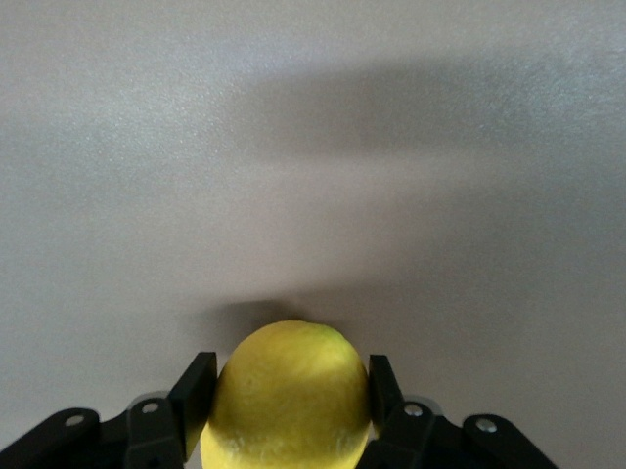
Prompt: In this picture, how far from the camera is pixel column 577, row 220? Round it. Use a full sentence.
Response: From the lens, pixel column 577, row 220 is about 0.16 m away.

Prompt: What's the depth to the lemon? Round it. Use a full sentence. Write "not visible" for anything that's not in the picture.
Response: The distance between the camera and the lemon comes out to 0.12 m.

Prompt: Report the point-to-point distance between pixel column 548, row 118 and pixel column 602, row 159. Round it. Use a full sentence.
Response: The distance from pixel column 548, row 118 to pixel column 602, row 159 is 0.03 m.

